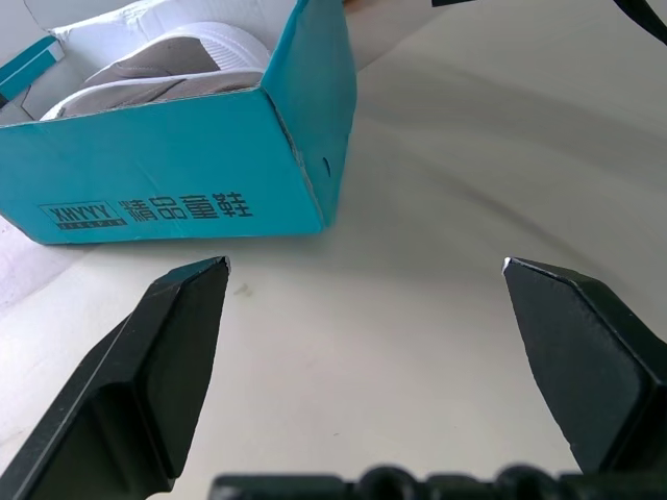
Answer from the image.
**Question:** Would you say the spot at pixel x=154, y=290 or the spot at pixel x=162, y=215 is farther from the camera?
**Answer:** the spot at pixel x=162, y=215

**Question:** Quick one: depth of the spot at pixel x=321, y=178?
**Answer:** 8.7 inches

**Question:** What's the camera's distance to the spot at pixel x=203, y=196?
**Answer:** 8.6 inches

**Question:** Depth of the spot at pixel x=630, y=439 from the viewer?
**Answer:** 2.4 inches

